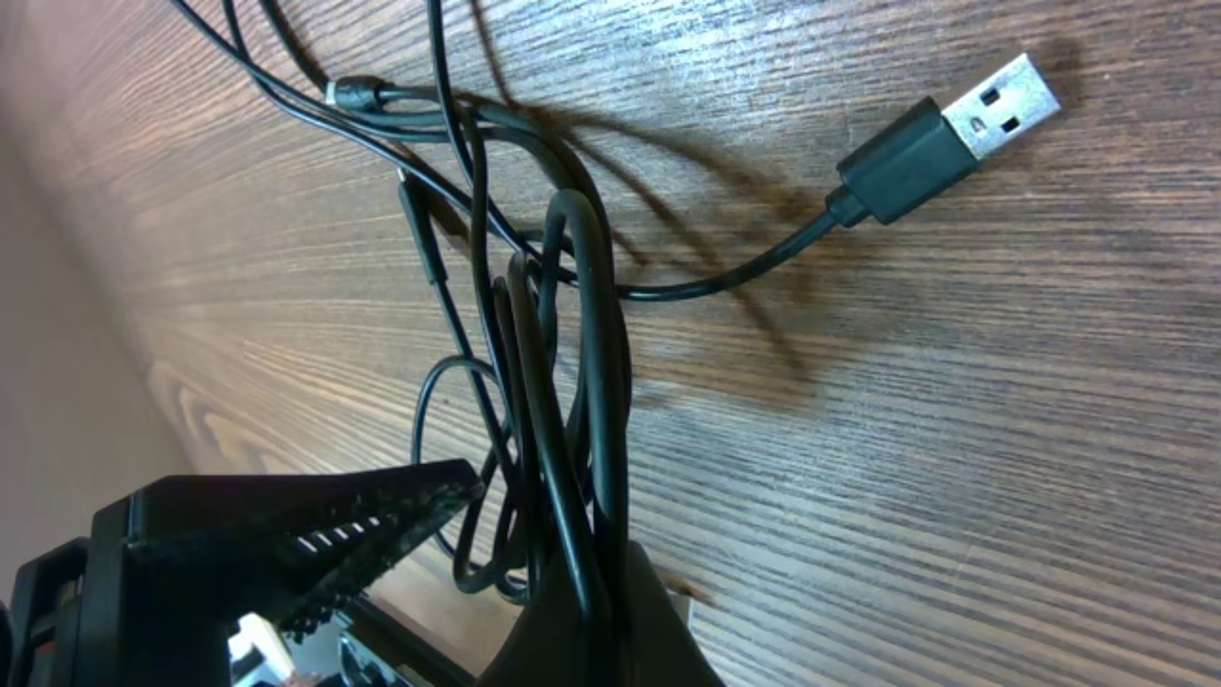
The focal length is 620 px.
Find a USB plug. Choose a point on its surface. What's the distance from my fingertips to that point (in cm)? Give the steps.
Where the fingertips would meet: at (603, 568), depth ~ 9.5 cm
USB plug: at (926, 151), depth ~ 9.7 cm
Ahead = object depth - fingertip depth = 9.7 - 9.5 = 0.2 cm
Right of the fingertips ~ 5.1 cm
Down from the fingertips ~ -6.5 cm
Total distance = sqrt(ahead**2 + right**2 + down**2) = sqrt(0.2**2 + 5.1**2 + (-6.5)**2) = 8.3 cm
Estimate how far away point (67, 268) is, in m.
0.660
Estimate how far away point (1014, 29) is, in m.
0.093
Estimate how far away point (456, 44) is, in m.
0.168
